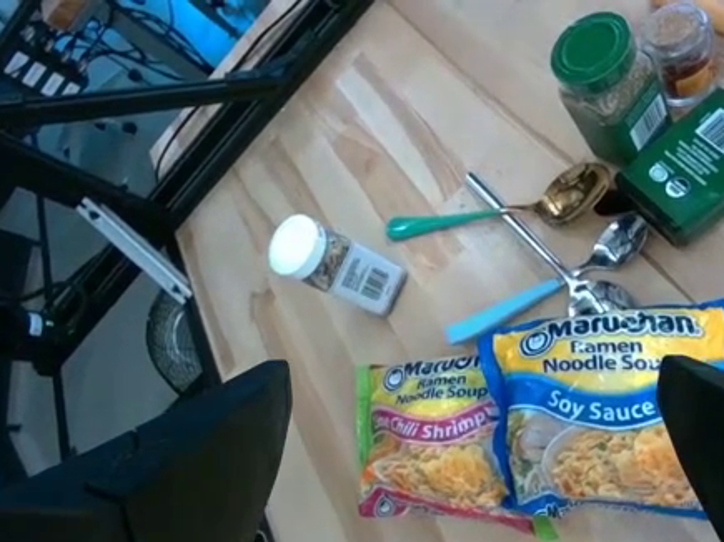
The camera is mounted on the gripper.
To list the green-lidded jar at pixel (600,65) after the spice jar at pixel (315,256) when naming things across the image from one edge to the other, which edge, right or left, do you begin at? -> Left.
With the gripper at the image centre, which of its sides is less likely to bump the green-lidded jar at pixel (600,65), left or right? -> Left.
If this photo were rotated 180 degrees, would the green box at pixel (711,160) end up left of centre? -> Yes.
